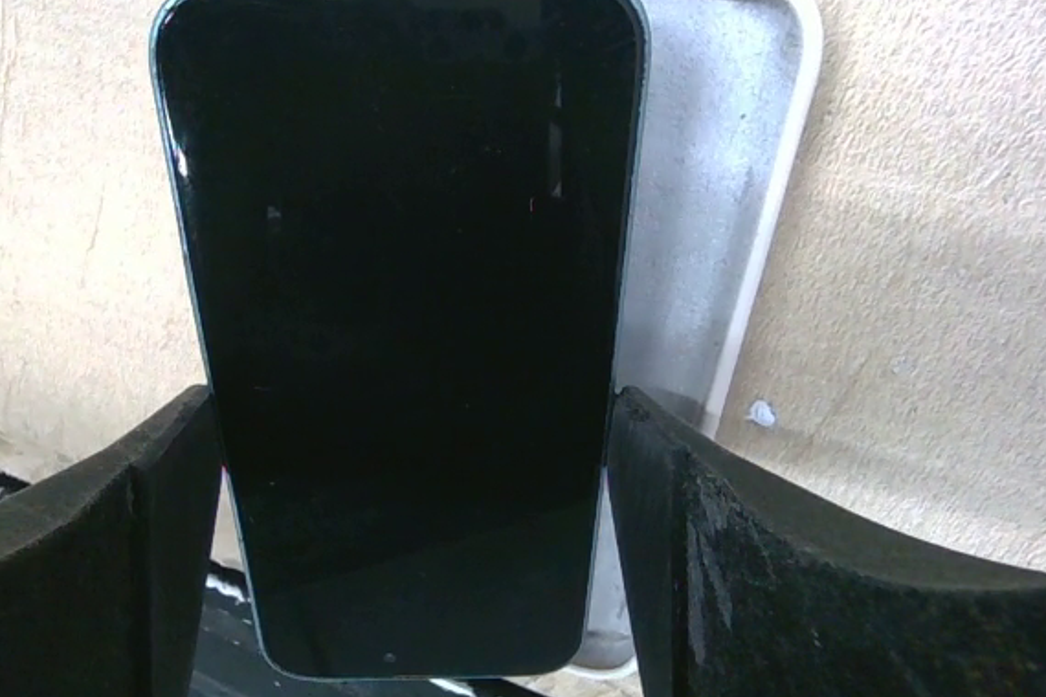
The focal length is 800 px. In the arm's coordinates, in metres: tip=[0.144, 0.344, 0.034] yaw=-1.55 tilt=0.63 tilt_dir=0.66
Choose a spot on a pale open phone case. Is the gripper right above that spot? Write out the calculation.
Pale open phone case: pixel (733, 127)
Going straight down, the gripper lands at: (417, 404)
Error right in the image ≈ 0.048 m
Error up in the image ≈ 0.051 m
Image right, in the arm's axes = (cos(yaw), sin(yaw)) = (cos(-1.55), sin(-1.55)) = (0.021, -1.000)
Image up, in the arm's axes = (-sin(yaw), cos(yaw)) = (1.000, 0.021)
Move = error right × image right + error up × image up = 0.048 × (0.021, -1.000) + 0.051 × (1.000, 0.021) = (0.052, -0.047) m
Target = tip + move = (0.144, 0.344) + (0.052, -0.047) = (0.196, 0.297) m
Length of the move = √(0.052² + (-0.047)²) = 0.070 m
Lined up (within 0.02 m)? 0.070 ≥ 0.02, so no
